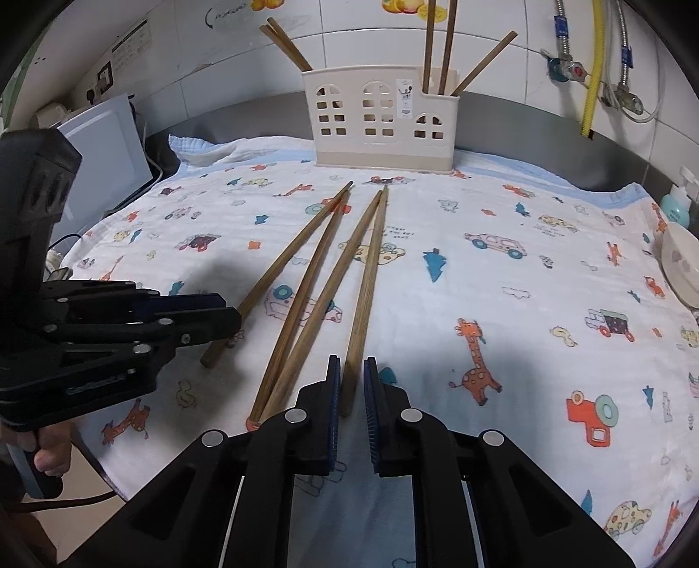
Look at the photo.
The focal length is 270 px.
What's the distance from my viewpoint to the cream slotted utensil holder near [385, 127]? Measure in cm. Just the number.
28.0
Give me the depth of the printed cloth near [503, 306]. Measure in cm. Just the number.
15.5
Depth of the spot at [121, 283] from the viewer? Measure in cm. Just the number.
12.8
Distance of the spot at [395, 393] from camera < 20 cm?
yes
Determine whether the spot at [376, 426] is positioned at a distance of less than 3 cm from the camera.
no
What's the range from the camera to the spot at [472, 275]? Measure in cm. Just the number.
17.6
